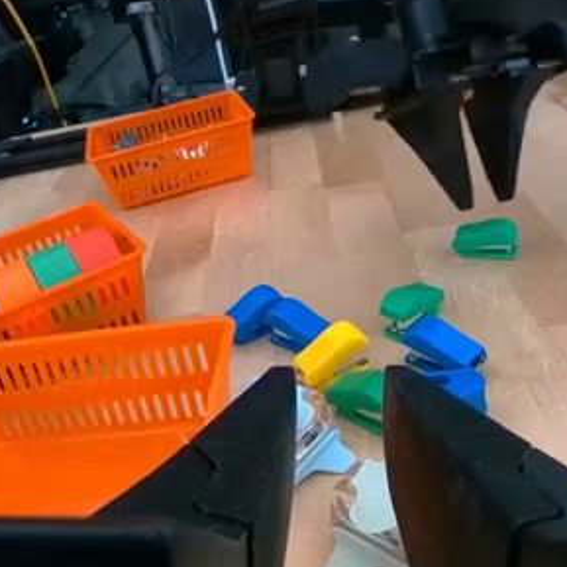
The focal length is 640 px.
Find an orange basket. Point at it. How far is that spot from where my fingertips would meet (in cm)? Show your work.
Where the fingertips would meet: at (335, 394), depth ≈ 11.0 cm
Orange basket: at (173, 150), depth ≈ 57.8 cm
Forward = object depth − fingertip depth = 57.8 − 11.0 = 46.8 cm
Right of the fingertips ≈ -10.4 cm
Down from the fingertips ≈ -14.0 cm
Distance = √(forward² + right² + down²) = √(46.8² + (-10.4)² + (-14.0)²) = 49.9 cm
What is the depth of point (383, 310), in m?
0.357
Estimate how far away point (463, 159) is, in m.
0.379
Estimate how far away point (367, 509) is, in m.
0.212
